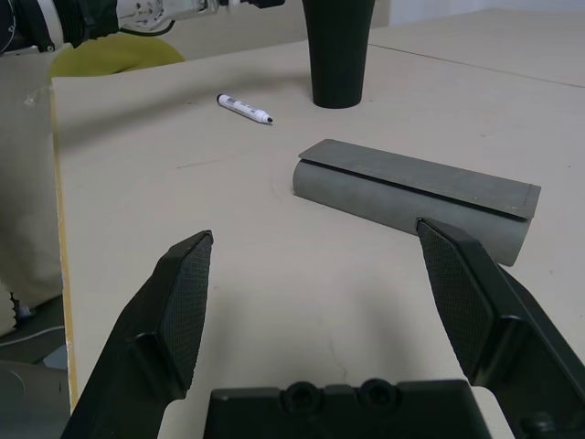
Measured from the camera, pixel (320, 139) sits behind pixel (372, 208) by 116 mm.
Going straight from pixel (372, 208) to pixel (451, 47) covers 557 mm.
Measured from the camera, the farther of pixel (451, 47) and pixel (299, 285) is pixel (451, 47).
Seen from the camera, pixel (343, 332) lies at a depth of 179 mm.
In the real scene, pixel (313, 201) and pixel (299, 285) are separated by 84 mm, point to point.
